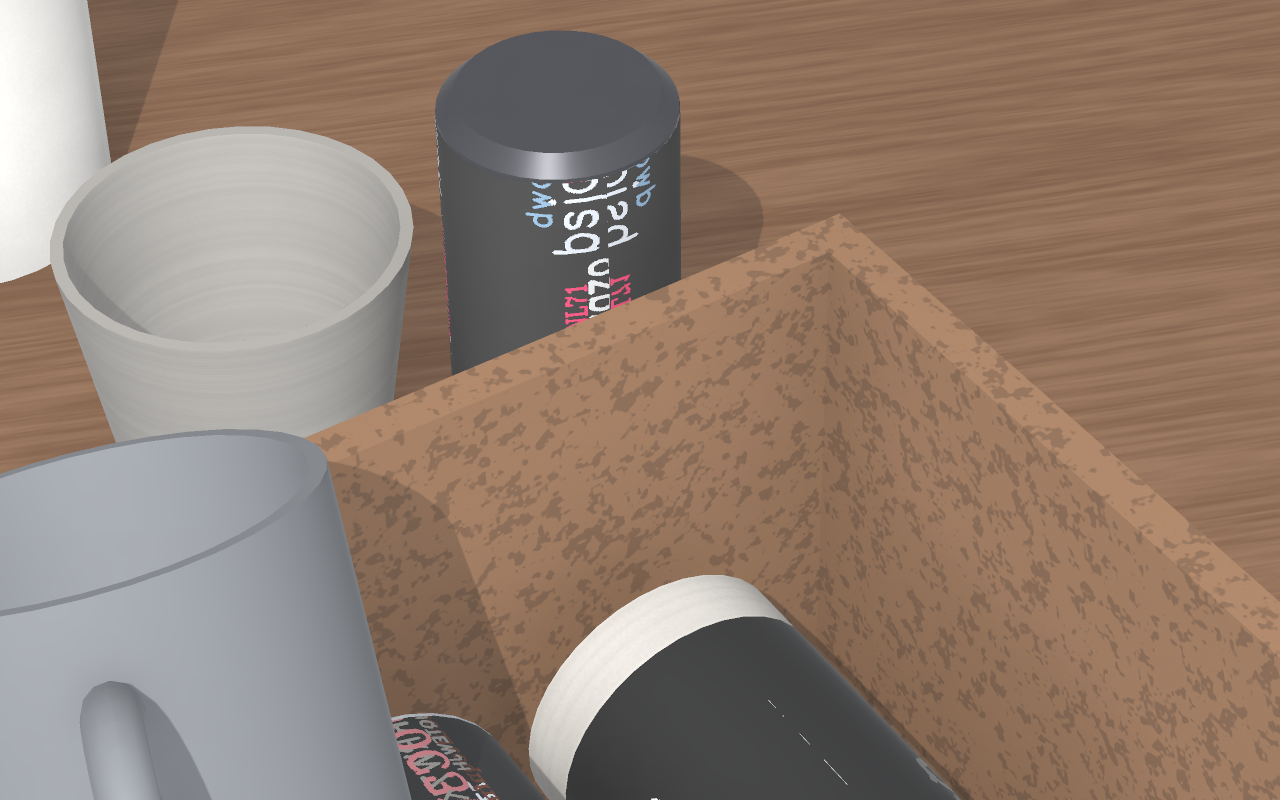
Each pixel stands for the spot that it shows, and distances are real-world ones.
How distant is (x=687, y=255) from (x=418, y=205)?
77 millimetres

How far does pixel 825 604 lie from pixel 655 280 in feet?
0.289

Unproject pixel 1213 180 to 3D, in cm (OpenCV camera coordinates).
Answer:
(15.7, -6.0, 90.2)

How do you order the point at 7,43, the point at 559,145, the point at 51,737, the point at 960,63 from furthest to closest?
the point at 960,63
the point at 7,43
the point at 559,145
the point at 51,737

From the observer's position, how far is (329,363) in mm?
738

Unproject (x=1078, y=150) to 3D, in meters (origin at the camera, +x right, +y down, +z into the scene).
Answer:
(0.122, -0.069, 0.913)

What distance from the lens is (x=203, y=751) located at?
0.524m

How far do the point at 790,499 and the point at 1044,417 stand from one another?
94 mm

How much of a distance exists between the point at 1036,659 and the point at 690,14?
339 millimetres

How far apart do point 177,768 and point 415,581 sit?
156 mm

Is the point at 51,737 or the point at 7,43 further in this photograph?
the point at 7,43

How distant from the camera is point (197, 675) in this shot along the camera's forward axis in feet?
1.711

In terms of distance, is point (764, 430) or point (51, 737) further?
point (764, 430)

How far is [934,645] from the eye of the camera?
71.5 centimetres

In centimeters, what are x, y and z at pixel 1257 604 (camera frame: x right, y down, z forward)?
(11.4, 3.8, 60.9)

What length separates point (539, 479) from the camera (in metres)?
0.679

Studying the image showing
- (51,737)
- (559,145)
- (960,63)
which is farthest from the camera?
(960,63)

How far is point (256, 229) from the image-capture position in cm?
79.7

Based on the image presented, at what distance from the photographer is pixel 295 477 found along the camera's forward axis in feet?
1.882

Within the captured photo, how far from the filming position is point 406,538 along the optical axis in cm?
66.6

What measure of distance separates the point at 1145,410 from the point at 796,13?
7.67 inches

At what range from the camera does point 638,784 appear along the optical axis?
0.667 meters
